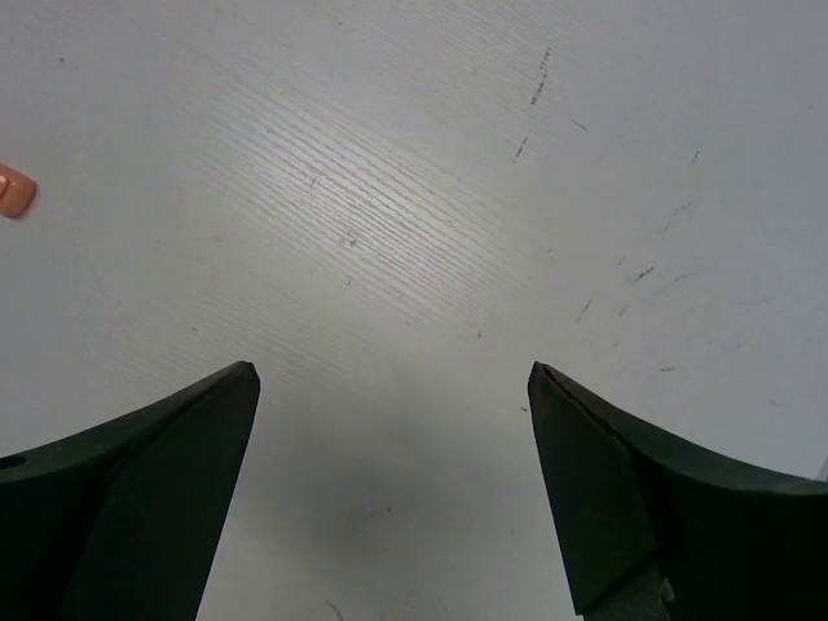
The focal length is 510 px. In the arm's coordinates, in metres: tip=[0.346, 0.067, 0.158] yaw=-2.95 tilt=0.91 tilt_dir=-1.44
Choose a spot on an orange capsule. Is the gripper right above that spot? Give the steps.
Orange capsule: at (18, 188)
Spot straight below the gripper: (382, 351)
Gap right in the picture ≈ -0.195 m
Gap up in the picture ≈ 0.086 m
Picture right, in the arm's axes = (cos(yaw), sin(yaw)) = (cos(-2.95), sin(-2.95)) = (-0.982, -0.190)
Picture up, in the arm's axes = (-sin(yaw), cos(yaw)) = (0.190, -0.982)
Move = gap right · picture right + gap up · picture up = -0.195 · (-0.982, -0.190) + 0.086 · (0.190, -0.982) = (0.208, -0.047) m
New position = tip + move = (0.346, 0.067) + (0.208, -0.047) = (0.554, 0.020) m
Length of the move = √(0.208² + (-0.047)²) = 0.213 m
Lined up (within 0.02 m)? 0.213 ≥ 0.02, so no
